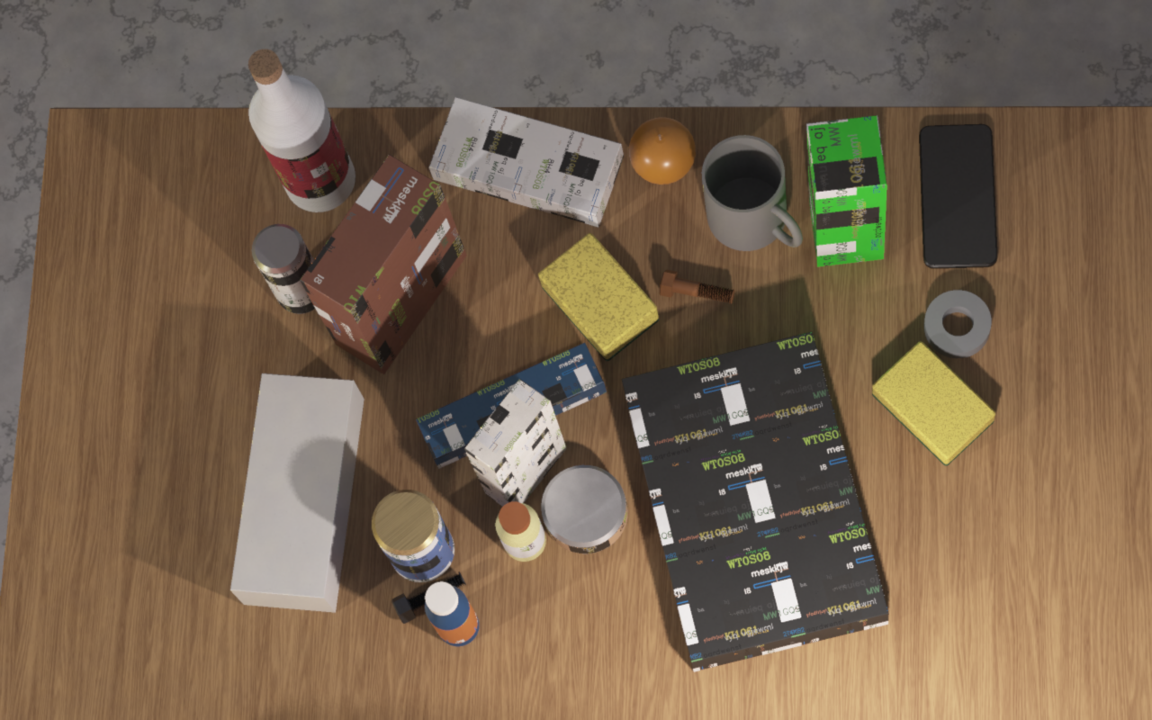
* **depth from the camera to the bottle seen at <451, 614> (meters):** 2.66
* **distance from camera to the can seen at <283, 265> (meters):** 2.76
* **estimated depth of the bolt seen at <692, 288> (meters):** 2.83
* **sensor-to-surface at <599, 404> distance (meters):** 2.83
